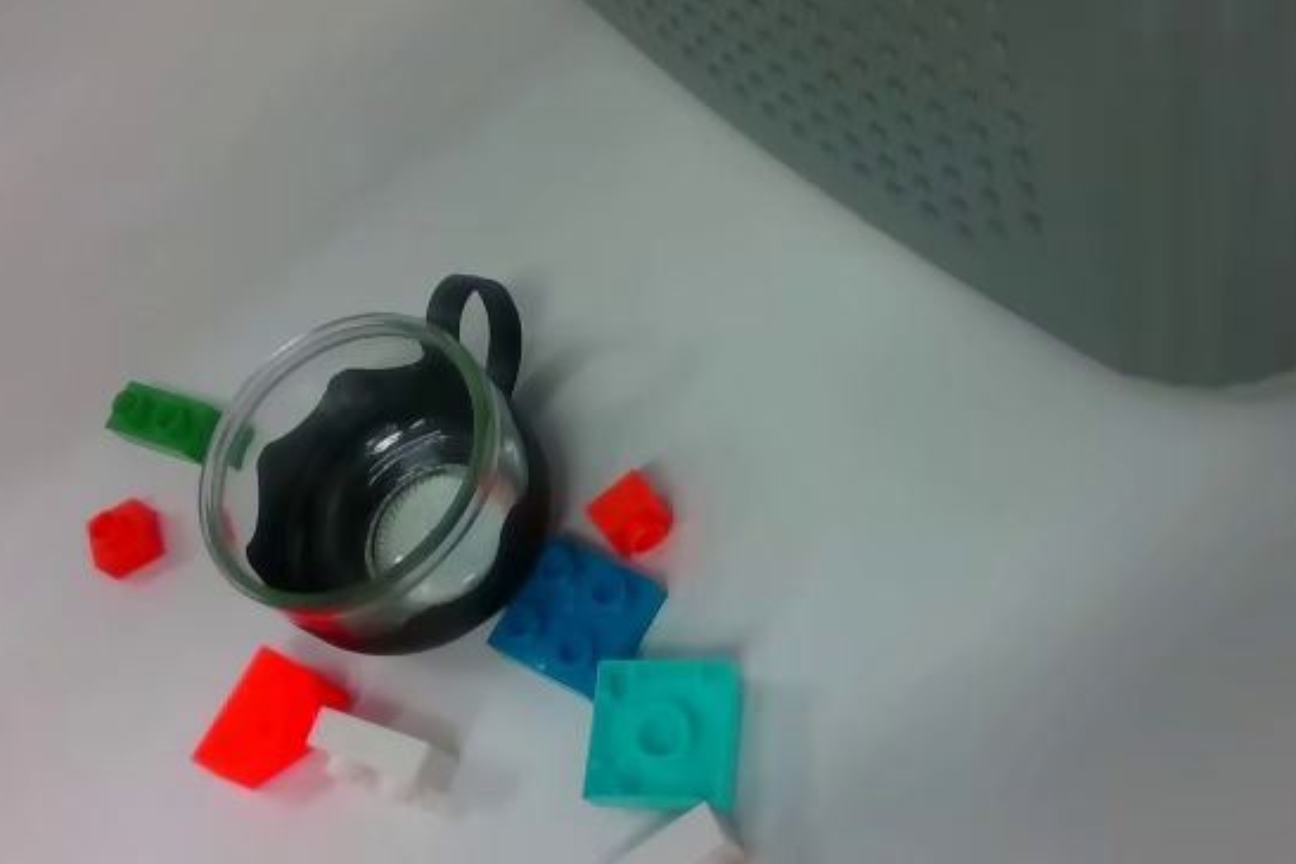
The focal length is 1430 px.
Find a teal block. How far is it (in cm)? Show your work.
Position in the image: (664, 734)
Opposite edges: (658, 810), (673, 657)
Span in pixels = sqrt((673 - 658)^2 + (810 - 657)^2) = 154 px
Real span ≈ 3.3 cm
Distance from the camera = focal length * real span / span in pixels = 1430 * 3.3 / 154 = 30.6 cm
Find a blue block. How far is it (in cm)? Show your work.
Position in the image: (576, 611)
Opposite edges: (546, 676), (611, 555)
Span in pixels = sqrt((611 - 546)^2 + (676 - 555)^2) = 137 px
Real span ≈ 3.2 cm
Distance from the camera = focal length * real span / span in pixels = 1430 * 3.2 / 137 = 33.4 cm
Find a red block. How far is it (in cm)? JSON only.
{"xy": [268, 713], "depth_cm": 34.6}
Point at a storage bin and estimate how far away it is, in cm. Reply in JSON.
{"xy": [1048, 93], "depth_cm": 23.6}
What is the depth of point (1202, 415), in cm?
31.5
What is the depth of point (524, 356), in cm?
38.4
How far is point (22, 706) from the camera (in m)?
0.389
